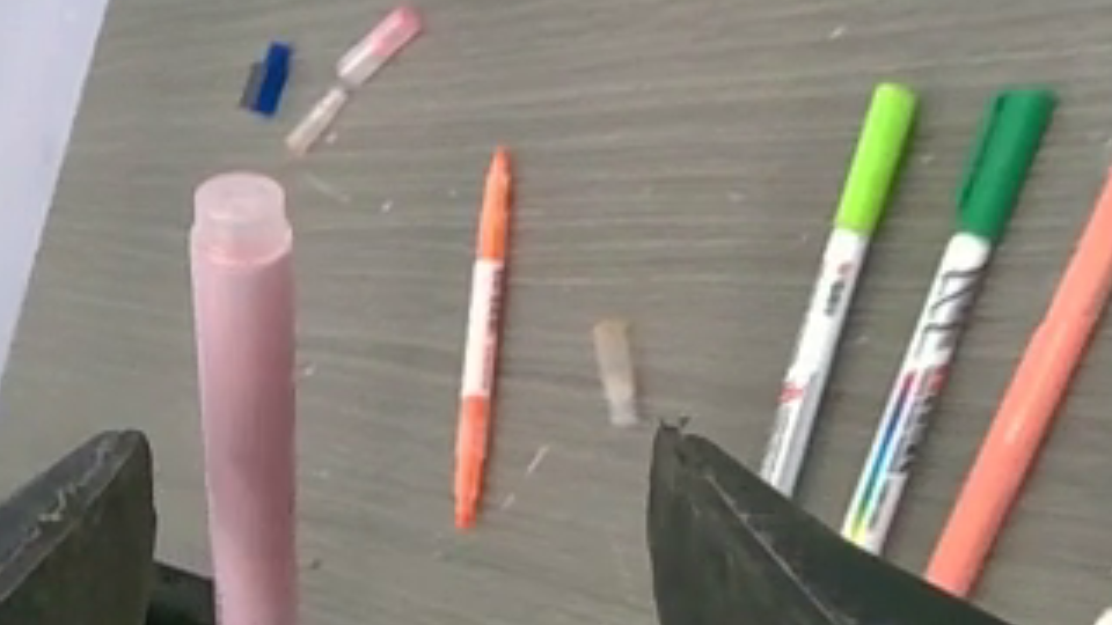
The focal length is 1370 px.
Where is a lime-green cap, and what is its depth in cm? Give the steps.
Pixel: (887, 123)
Endpoints: (852, 229), (900, 87)
Size in the image = √((900 − 852)² + (229 − 87)²) = 150 px
Physical size ≈ 4.0 cm
Depth = focal length × physical size ÷ size in the image = 1370 × 4.0 ÷ 150 = 36.5 cm
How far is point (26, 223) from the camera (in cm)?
81.3
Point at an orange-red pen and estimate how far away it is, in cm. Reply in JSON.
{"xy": [477, 383], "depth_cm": 46.6}
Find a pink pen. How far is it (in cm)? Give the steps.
Pixel: (238, 244)
Endpoints: (206, 445), (293, 443)
Size in the image = √((293 − 206)² + (445 − 443)²) = 87 px
Physical size ≈ 1.0 cm
Depth = focal length × physical size ÷ size in the image = 1370 × 1.0 ÷ 87 = 15.7 cm
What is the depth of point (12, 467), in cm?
71.3
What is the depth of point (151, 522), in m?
0.147
